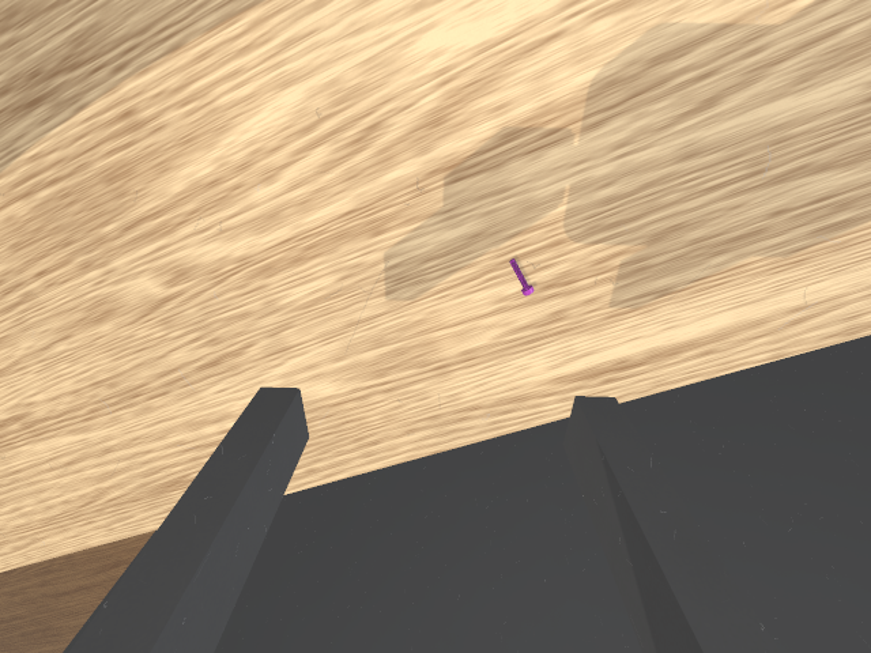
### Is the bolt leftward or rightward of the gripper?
right

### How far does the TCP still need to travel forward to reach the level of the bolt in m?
0.067

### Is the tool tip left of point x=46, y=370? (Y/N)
N.

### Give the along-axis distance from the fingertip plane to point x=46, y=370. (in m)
0.073

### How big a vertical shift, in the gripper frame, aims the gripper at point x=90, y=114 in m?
0.097 up

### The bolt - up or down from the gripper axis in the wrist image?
up

